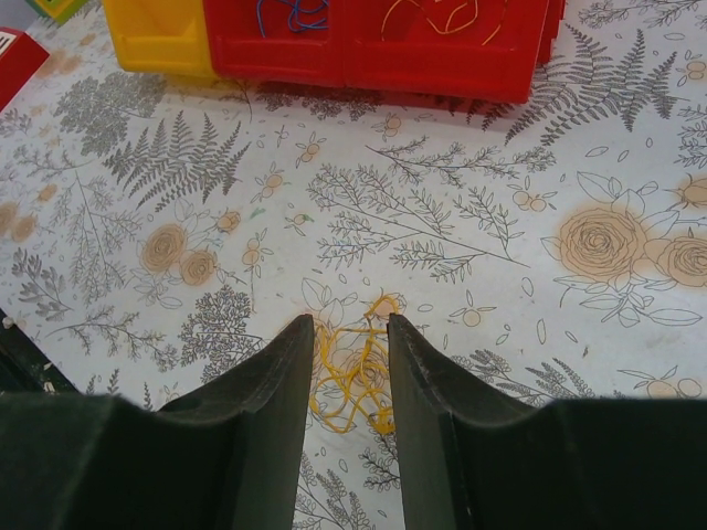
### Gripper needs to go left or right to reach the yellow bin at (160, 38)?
My answer: left.

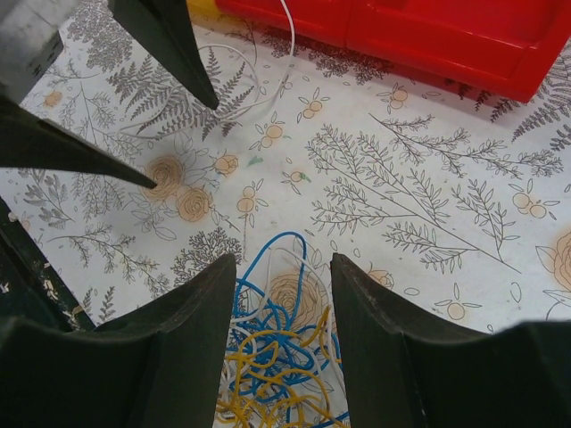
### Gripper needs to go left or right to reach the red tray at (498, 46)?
My answer: right.

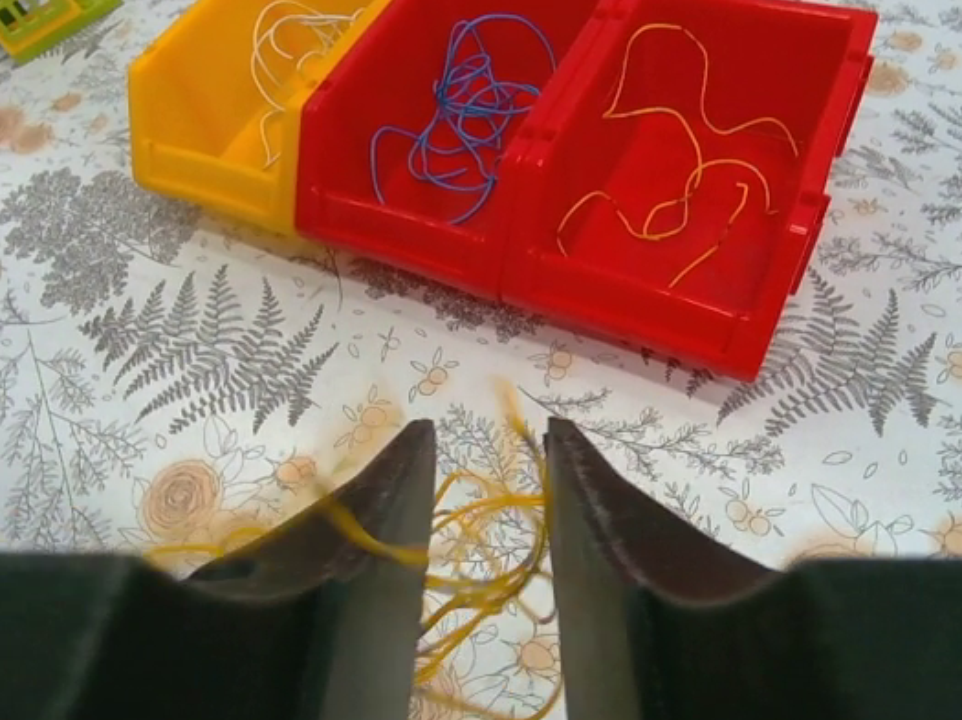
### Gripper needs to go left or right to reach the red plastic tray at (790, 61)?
My answer: right.

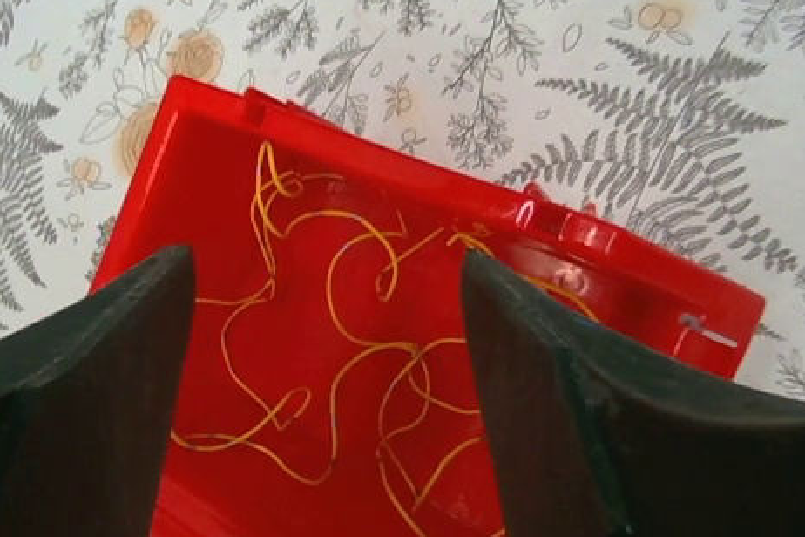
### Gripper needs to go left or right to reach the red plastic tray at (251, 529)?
My answer: left.

